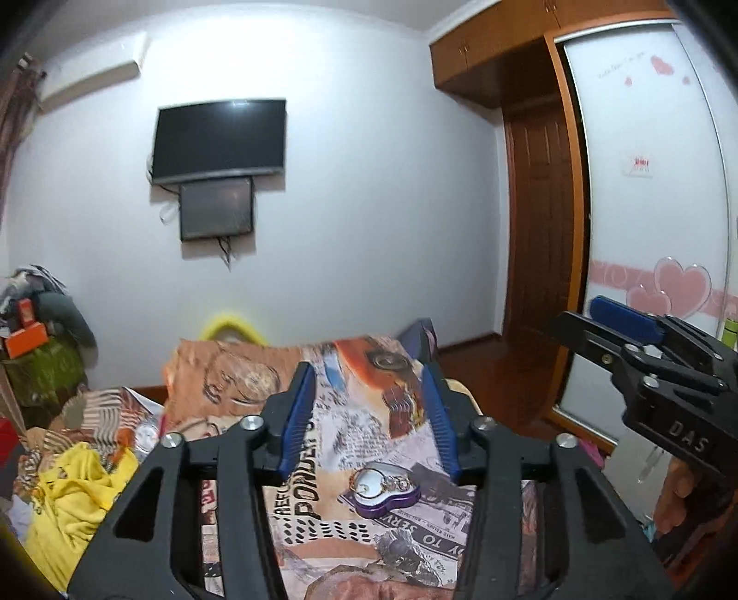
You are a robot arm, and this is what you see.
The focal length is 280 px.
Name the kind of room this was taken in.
A bedroom

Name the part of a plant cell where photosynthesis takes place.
The chloroplast

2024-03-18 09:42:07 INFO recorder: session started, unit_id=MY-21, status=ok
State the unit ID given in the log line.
MY-21

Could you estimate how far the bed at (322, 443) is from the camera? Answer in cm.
around 46.4 centimetres

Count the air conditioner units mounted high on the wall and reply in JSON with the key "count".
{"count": 1}

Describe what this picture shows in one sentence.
Black gripper jaws with blue pads reach over a printed cover with a purple-edged object on it, in a room with wall-mounted screens, a pile of clothes and a wardrobe decorated with pink hearts.

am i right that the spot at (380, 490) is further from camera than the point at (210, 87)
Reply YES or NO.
NO

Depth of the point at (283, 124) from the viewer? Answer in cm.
around 126.1 centimetres

